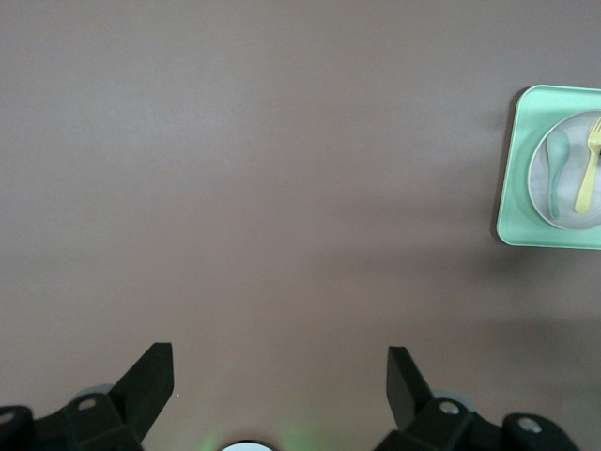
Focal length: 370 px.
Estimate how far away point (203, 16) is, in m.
0.541
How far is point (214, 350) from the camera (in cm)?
64.5
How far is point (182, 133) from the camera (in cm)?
57.2
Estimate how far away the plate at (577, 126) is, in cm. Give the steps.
True size ≈ 18.3 cm
Opposite edges: (564, 119), (564, 228)
Apparent size = 228 − 119 = 109 px
Distance = focal length × true size ÷ apparent size = 370 × 18.3 ÷ 109 = 62.1 cm
